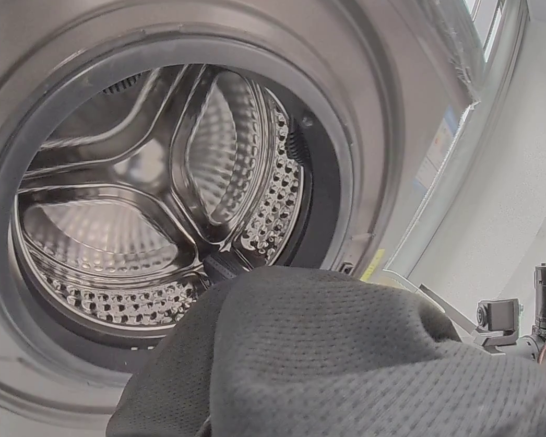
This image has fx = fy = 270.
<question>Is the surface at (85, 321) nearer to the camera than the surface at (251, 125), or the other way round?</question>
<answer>the surface at (85, 321)</answer>
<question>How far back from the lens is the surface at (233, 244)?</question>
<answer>57.6 cm</answer>
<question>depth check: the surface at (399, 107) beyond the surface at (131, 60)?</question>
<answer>yes</answer>
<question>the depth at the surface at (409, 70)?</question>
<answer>23.6 cm</answer>
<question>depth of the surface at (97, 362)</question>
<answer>19.3 cm</answer>
